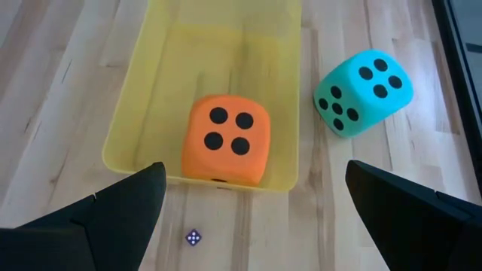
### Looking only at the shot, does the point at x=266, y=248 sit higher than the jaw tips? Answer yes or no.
no

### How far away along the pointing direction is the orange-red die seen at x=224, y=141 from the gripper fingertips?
11.5 cm

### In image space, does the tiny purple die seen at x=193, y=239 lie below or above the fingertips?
below

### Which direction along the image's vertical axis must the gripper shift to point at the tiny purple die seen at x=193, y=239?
down

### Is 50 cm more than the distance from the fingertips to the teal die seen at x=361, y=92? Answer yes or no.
yes

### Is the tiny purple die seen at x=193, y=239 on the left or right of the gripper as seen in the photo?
left

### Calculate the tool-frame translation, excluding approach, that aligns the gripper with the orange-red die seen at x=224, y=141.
left by 2.3 cm / down by 2.9 cm

